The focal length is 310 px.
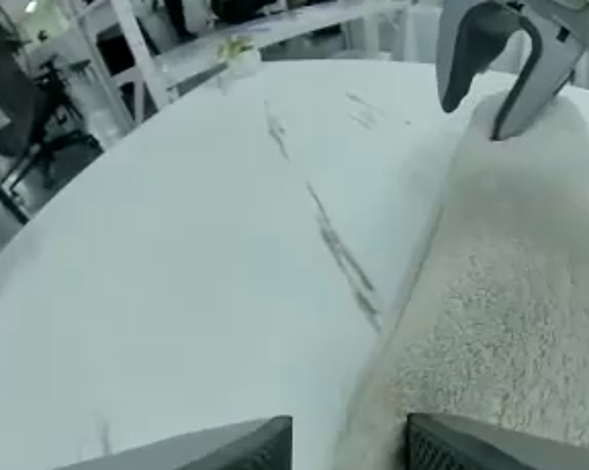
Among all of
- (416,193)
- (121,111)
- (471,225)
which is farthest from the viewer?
(121,111)

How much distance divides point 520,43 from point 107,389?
1.81 metres

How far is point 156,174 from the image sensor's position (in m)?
0.35

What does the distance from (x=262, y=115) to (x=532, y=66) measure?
0.31 meters

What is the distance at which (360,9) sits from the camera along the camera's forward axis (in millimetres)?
1718

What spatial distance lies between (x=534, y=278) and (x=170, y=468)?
6.47 inches

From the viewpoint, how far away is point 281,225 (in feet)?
0.78

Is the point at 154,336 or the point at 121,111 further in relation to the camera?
the point at 121,111

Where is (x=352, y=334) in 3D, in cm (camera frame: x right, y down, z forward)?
(3.1, 5.5, 16.2)

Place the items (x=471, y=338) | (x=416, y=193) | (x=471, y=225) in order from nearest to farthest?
(x=471, y=338), (x=471, y=225), (x=416, y=193)

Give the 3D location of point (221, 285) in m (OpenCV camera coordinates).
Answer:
(-0.050, 0.034, 0.210)

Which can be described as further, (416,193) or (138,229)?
(138,229)

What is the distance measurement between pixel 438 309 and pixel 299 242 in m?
0.12

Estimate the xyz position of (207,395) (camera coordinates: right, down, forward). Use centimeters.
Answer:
(-5.0, 8.7, 15.7)

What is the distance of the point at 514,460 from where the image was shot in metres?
0.05

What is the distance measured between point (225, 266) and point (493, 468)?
0.650 feet

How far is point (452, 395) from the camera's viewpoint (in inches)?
4.04

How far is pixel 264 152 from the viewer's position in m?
0.33

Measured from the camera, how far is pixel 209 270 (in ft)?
0.73

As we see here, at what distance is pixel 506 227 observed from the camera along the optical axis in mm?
142

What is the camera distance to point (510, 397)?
9.4 centimetres

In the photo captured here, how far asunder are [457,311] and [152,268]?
0.720 feet
